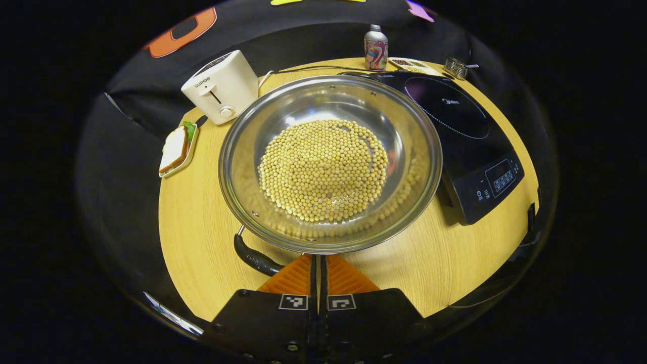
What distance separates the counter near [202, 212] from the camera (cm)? 23.1 centimeters
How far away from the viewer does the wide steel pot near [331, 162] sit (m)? 0.222 meters
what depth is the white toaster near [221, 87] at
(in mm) 205 millimeters
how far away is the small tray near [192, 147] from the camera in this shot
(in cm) 28.1 centimeters
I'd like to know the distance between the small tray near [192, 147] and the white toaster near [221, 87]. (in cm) 17.7 centimeters
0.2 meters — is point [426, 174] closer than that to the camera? Yes
